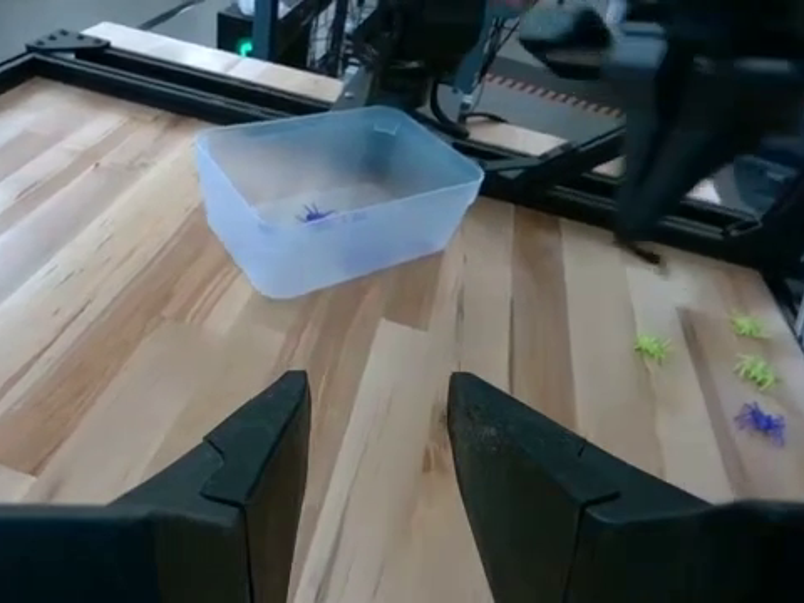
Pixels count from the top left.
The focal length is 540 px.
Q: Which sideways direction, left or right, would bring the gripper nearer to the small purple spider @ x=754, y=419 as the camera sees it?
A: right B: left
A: A
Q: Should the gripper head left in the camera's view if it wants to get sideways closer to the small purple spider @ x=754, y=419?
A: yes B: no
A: B
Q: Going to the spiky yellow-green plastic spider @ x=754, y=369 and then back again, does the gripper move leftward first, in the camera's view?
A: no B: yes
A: A
